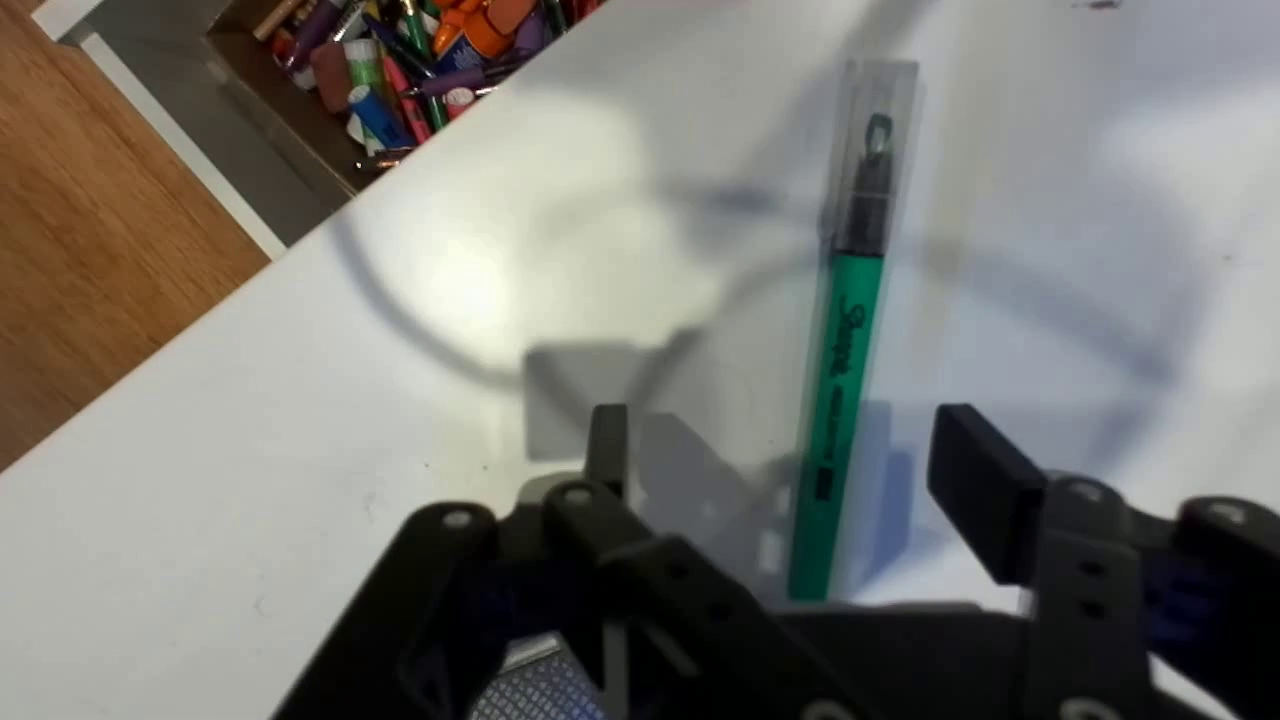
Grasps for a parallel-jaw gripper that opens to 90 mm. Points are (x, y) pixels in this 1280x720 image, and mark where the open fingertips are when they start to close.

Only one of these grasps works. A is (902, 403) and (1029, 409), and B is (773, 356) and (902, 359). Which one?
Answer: B

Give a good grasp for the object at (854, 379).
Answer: [[767, 369], [899, 379]]

